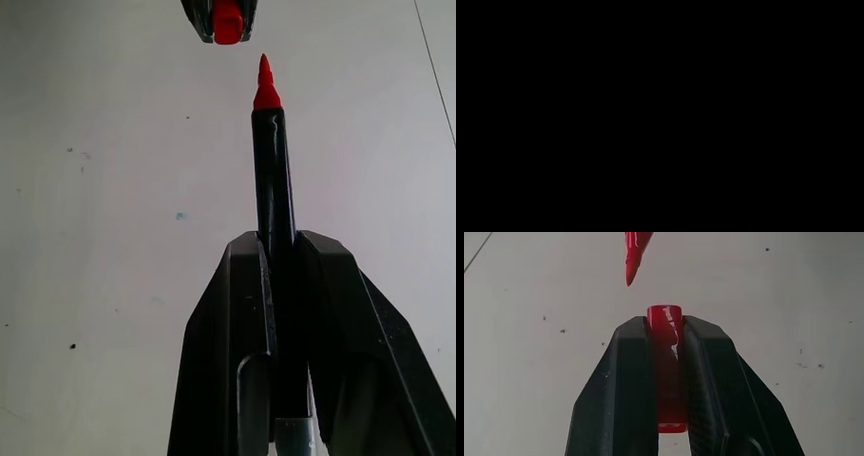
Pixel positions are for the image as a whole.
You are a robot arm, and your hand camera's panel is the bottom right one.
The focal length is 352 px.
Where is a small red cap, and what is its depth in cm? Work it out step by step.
Position in the image: (665, 354)
Endpoints: (664, 305), (676, 431)
Apparent size = √((676 - 664)² + (431 - 305)²) = 127 px
Real size ≈ 3.3 cm
Distance from the camera = focal length × real size / apparent size = 352 × 3.3 / 127 = 9.1 cm
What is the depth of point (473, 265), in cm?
29.4
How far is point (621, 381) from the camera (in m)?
0.067
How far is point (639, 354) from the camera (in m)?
0.074
